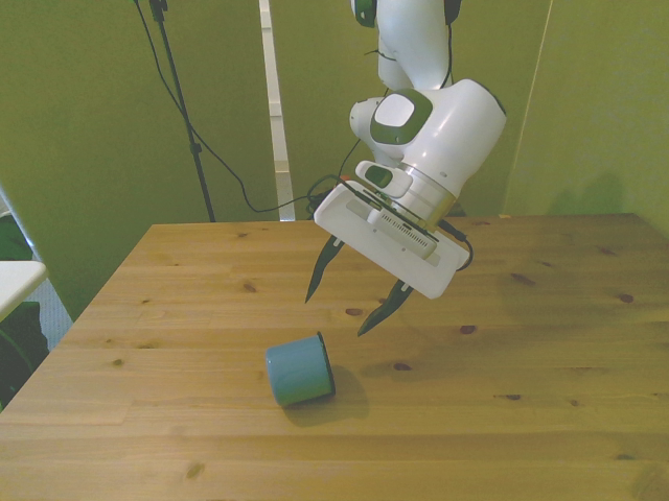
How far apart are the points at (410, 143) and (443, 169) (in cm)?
6.0
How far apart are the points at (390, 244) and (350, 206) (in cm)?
7.1
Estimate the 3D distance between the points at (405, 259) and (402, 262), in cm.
0.5
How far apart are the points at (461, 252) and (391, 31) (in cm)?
37.3
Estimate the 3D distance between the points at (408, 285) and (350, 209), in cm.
12.7
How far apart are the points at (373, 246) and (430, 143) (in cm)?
14.4
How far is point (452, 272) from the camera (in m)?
0.53
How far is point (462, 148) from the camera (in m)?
0.48
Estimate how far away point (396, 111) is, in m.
0.54
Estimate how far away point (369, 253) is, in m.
0.54
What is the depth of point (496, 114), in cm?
48.3
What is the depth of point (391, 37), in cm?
65.9
